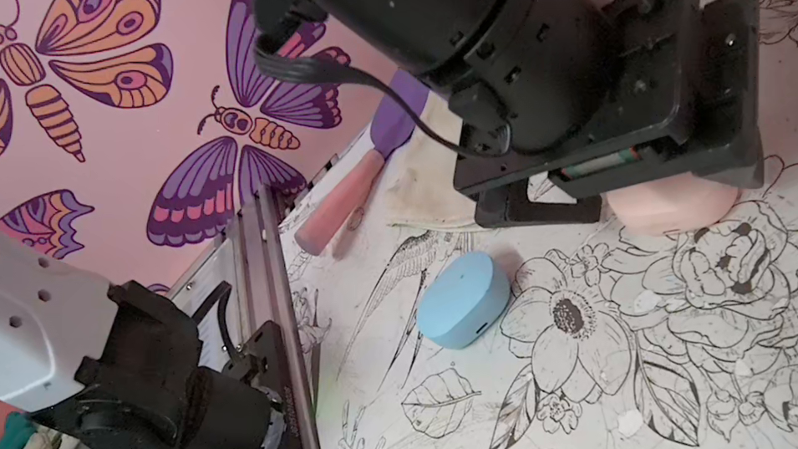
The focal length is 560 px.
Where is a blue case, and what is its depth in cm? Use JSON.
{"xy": [466, 298], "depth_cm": 32.2}
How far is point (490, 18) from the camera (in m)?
0.164
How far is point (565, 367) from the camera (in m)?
0.290
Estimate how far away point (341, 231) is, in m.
0.496
